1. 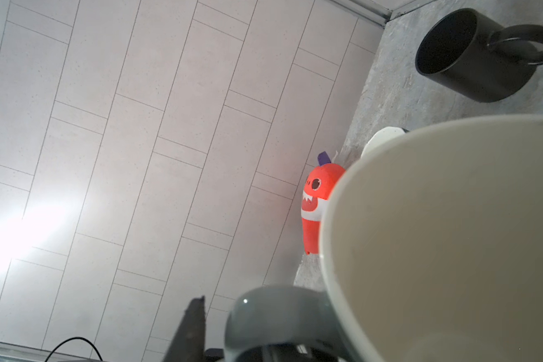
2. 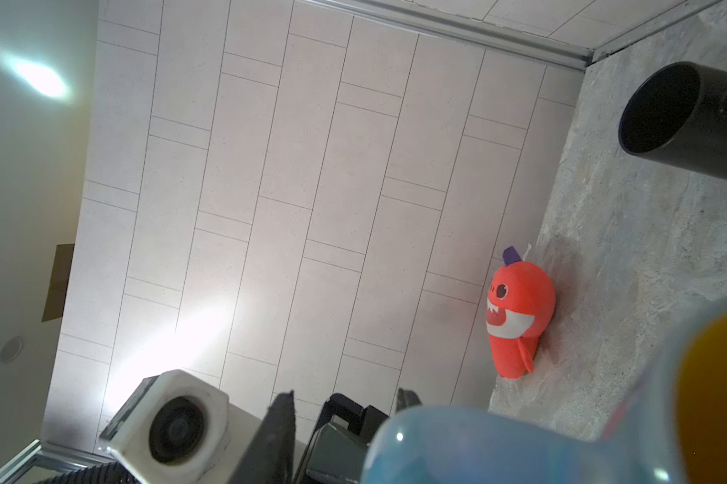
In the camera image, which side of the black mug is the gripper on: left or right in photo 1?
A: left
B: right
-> A
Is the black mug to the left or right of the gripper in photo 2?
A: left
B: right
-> B
